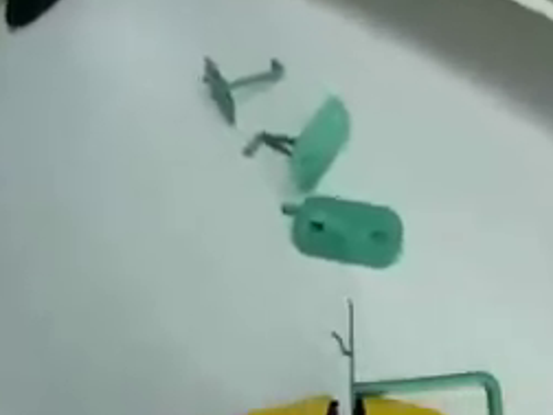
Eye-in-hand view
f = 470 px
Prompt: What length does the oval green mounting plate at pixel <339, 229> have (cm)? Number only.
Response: 4.5

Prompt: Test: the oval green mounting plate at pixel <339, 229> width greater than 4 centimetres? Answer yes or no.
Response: no

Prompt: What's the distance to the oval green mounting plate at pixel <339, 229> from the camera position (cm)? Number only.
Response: 18.1

